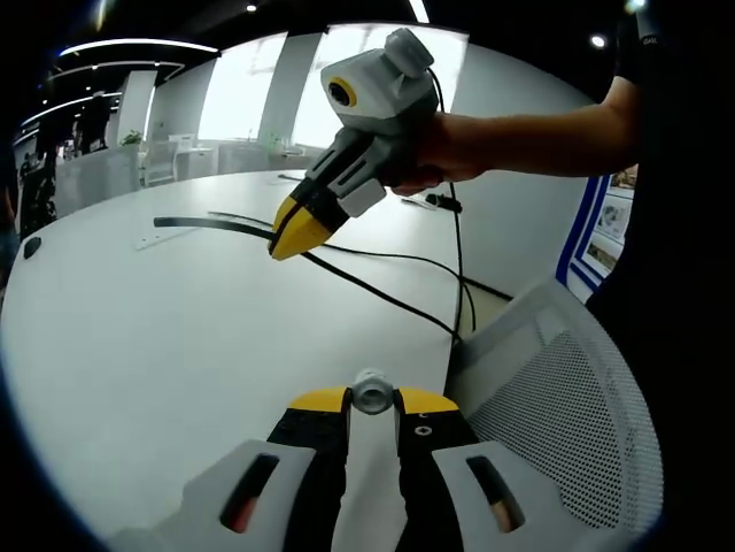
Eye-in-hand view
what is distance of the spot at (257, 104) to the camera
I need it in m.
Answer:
2.594
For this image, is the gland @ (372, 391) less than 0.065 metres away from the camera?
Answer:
no
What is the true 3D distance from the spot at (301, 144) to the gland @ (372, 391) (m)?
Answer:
3.226
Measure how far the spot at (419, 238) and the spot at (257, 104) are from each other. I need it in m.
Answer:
3.532
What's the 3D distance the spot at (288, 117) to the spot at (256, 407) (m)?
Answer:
3.365
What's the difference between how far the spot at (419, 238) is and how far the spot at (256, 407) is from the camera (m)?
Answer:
0.590
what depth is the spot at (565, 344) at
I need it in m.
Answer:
0.196
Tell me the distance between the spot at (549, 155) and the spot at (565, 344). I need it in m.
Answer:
0.196
